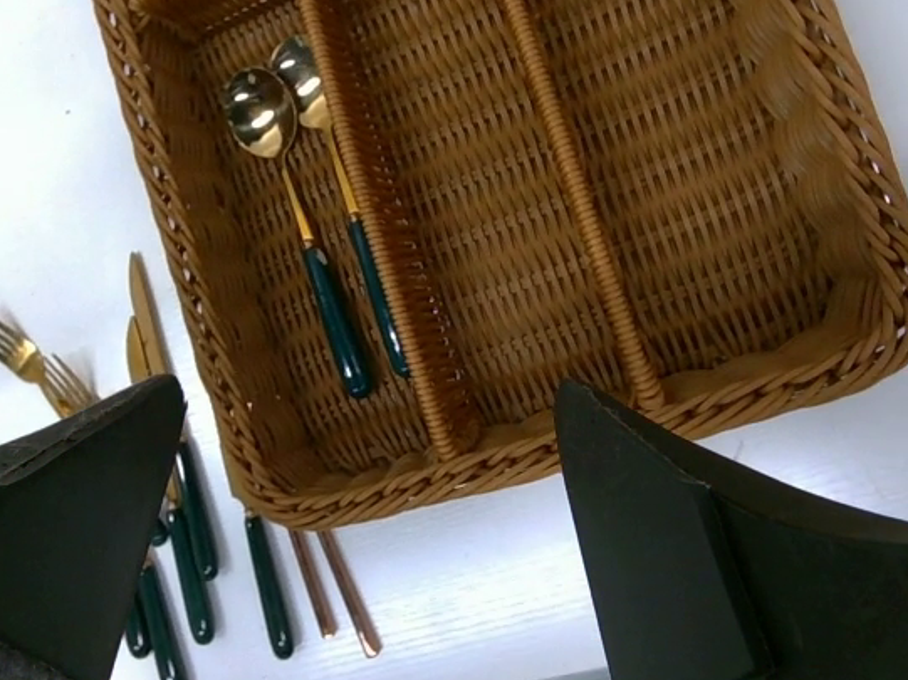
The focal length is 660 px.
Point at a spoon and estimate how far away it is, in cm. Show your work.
Location: (259, 104)
Endpoints: (243, 71), (364, 354)
Apparent size = √((364 − 243)² + (354 − 71)²) = 308 px
Real size ≈ 15.8 cm
Depth = focal length × real size ÷ apparent size = 660 × 15.8 ÷ 308 = 33.9 cm
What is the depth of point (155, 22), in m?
0.34
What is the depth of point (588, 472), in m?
0.12
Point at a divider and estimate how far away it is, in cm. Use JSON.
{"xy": [641, 375], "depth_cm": 25.4}
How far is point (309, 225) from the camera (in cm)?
34.7
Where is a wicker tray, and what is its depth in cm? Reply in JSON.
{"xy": [620, 165], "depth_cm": 30.7}
